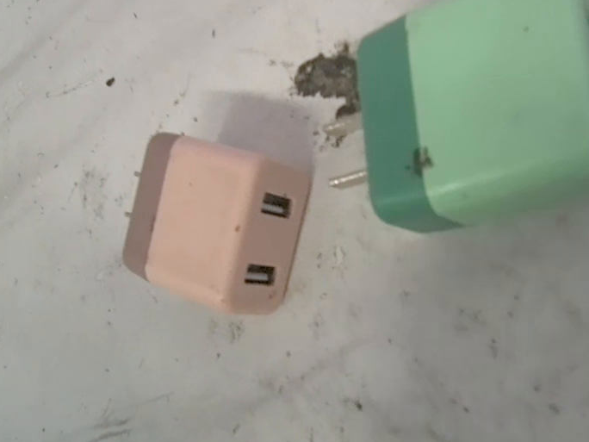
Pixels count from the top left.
In this image, the depth of the surface at (278, 205) is roughly 15.7 cm.
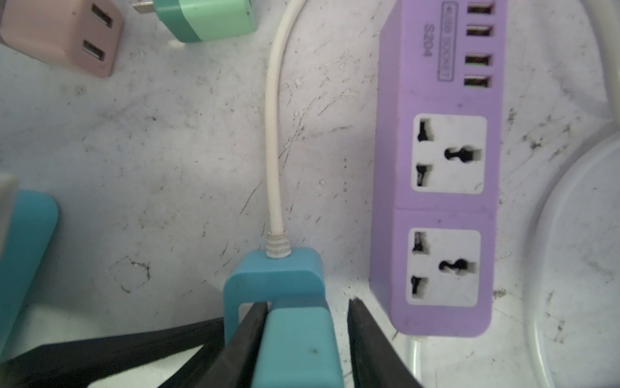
In this image, the depth of the purple strip seen at (436, 168) is roughly 10.1 cm.
